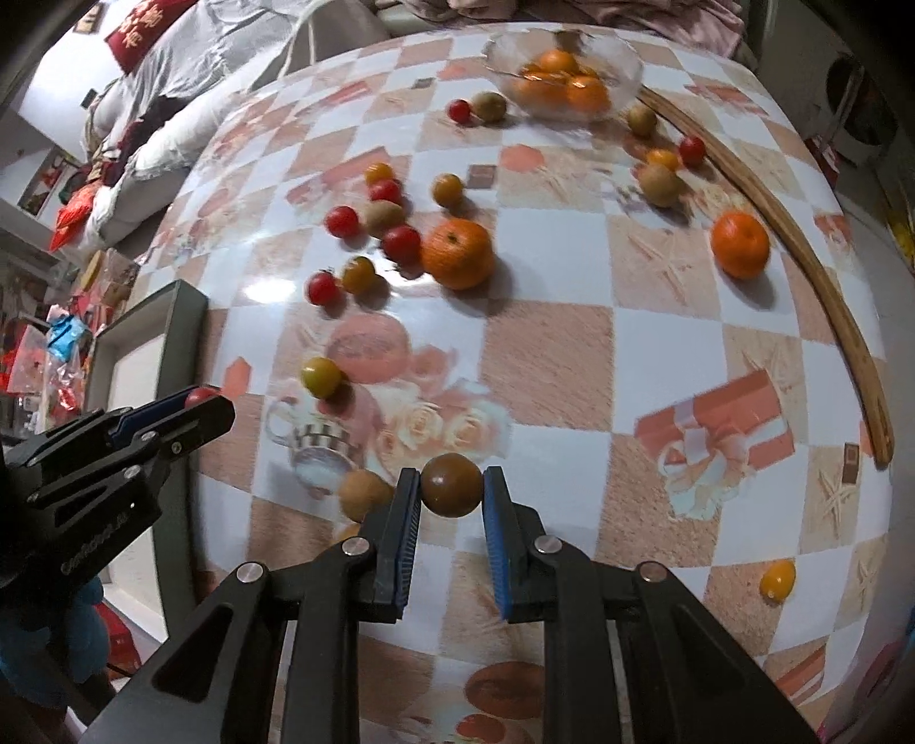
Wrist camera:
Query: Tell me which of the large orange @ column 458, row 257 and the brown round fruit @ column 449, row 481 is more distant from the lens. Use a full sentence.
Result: Comparing the large orange @ column 458, row 257 with the brown round fruit @ column 449, row 481, the object at greater depth is the large orange.
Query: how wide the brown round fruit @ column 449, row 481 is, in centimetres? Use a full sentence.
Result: From the image, the width of the brown round fruit @ column 449, row 481 is estimated at 2.0 cm.
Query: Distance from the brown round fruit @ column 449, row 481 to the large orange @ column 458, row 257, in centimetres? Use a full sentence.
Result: The direct distance between the large orange @ column 458, row 257 and the brown round fruit @ column 449, row 481 works out to 10.4 cm.
